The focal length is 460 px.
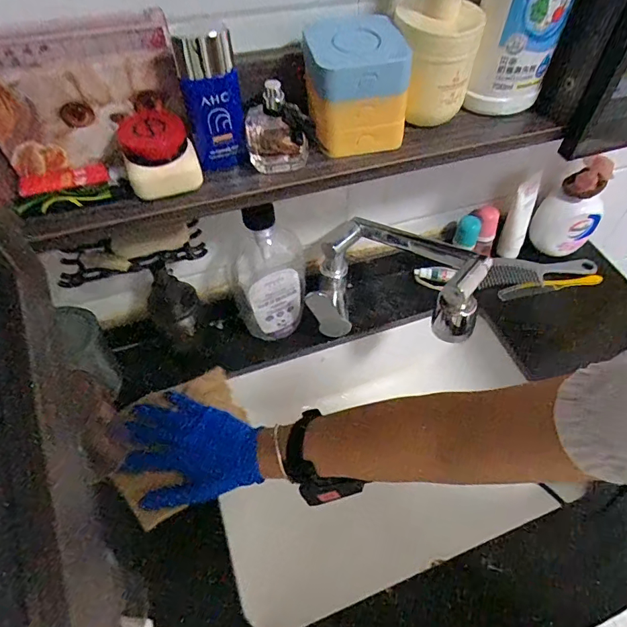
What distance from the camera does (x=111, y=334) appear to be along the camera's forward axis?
0.620 metres

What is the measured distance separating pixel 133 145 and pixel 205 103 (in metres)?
0.063

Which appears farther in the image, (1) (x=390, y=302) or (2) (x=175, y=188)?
(1) (x=390, y=302)

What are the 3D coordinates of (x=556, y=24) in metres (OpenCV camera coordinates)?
(0.221, -0.262, 0.396)

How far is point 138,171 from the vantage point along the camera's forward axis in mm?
366

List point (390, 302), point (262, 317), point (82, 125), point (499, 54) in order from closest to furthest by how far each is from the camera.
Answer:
point (82, 125) → point (499, 54) → point (262, 317) → point (390, 302)

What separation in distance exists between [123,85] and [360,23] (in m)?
0.199

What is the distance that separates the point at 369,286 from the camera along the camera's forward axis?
0.697 m

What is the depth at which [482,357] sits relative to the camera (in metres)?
0.762

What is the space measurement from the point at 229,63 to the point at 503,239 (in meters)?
0.525

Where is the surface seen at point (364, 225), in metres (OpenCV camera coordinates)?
(0.069, -0.115, 0.595)

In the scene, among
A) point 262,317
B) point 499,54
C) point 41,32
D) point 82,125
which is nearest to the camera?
point 41,32

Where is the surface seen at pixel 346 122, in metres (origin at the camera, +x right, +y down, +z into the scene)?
(0.030, -0.165, 0.393)

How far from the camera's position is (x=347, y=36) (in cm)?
37.8

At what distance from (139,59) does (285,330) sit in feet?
1.228

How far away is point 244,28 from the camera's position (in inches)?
16.04

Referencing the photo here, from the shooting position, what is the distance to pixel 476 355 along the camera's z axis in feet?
2.503

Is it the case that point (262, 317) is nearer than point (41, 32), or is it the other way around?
point (41, 32)

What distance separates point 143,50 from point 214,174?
0.330 ft

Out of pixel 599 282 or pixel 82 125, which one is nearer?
pixel 82 125

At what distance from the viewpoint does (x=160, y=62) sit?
355 millimetres

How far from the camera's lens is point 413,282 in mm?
708

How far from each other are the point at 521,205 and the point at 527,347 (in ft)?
0.705
